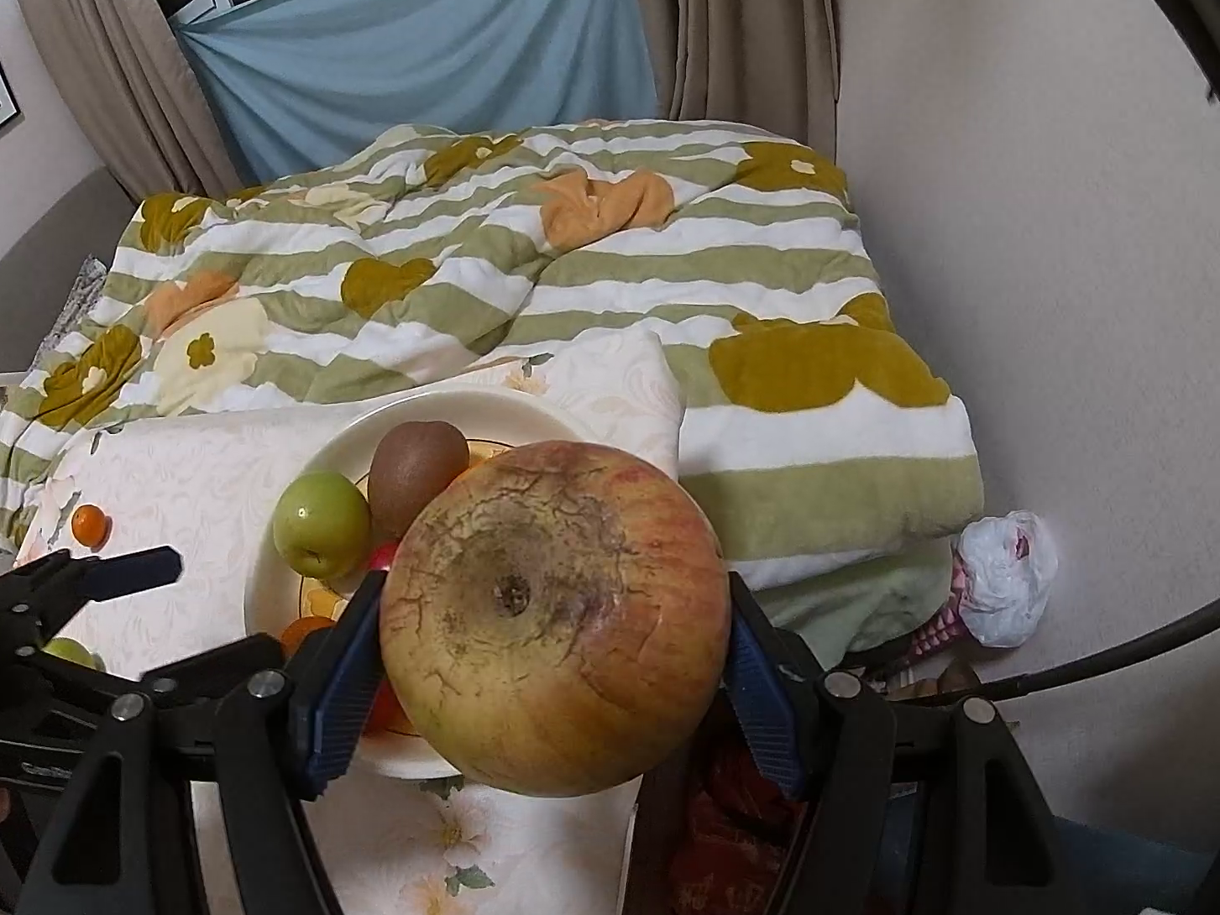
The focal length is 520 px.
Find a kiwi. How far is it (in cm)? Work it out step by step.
Pixel: (421, 456)
Opposite edges: (371, 508), (451, 425)
Apparent span = sqrt((451 - 371)**2 + (508 - 425)**2) = 115 px
True span ~ 5.8 cm
Distance = focal length * true span / apparent span = 520 * 5.8 / 115 = 26.2 cm
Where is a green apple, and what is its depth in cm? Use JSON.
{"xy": [322, 517], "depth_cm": 22.4}
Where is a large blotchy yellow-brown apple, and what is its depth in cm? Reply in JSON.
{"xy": [556, 600], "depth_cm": 7.9}
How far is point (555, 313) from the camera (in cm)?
65.2
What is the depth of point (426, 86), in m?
1.154
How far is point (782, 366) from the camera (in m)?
0.415
